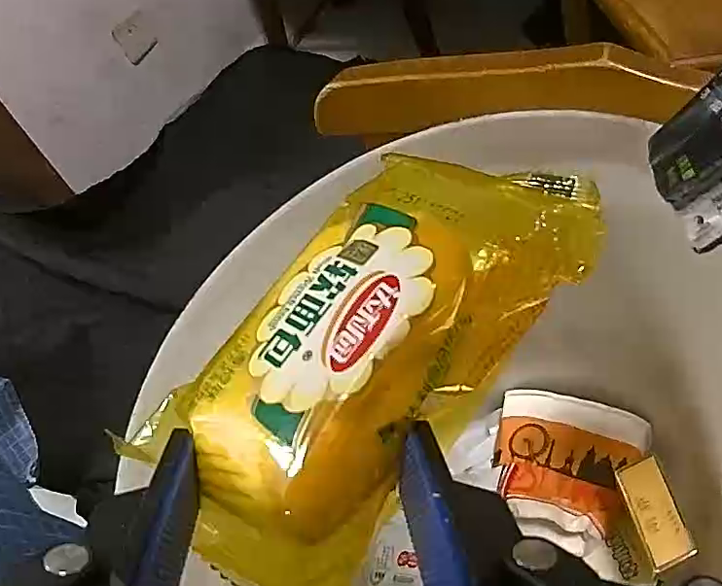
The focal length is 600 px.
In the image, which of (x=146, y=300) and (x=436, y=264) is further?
(x=146, y=300)

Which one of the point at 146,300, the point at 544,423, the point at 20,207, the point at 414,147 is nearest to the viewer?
the point at 414,147

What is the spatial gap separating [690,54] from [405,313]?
1.257ft

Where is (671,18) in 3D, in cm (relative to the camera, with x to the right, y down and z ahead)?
(25.0, -21.4, 38.8)

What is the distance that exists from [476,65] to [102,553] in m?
0.25

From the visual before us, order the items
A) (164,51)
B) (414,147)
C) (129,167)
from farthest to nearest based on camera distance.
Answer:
(164,51) → (129,167) → (414,147)

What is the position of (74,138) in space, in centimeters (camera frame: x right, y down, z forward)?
(-52.5, -29.1, 98.7)

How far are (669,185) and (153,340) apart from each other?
662 millimetres

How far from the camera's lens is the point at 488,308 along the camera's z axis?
0.11 metres

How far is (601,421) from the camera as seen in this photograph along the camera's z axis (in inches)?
12.63

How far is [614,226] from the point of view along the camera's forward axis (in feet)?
0.77

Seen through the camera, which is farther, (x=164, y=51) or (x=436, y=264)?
(x=164, y=51)

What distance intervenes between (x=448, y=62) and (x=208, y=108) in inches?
34.75

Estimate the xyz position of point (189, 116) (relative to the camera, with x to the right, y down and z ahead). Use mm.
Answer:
(-316, -333, 1049)

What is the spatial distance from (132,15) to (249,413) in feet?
3.88

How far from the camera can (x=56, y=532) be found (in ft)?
0.98

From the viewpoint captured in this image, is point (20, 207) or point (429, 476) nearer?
point (429, 476)

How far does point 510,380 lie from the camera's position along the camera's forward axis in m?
0.35

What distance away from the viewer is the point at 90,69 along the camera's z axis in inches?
38.69

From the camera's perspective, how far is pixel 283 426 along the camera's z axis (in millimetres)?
102

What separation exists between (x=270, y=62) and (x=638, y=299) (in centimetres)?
100.4

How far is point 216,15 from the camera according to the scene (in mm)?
1236

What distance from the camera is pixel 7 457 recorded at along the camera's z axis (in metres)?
0.50
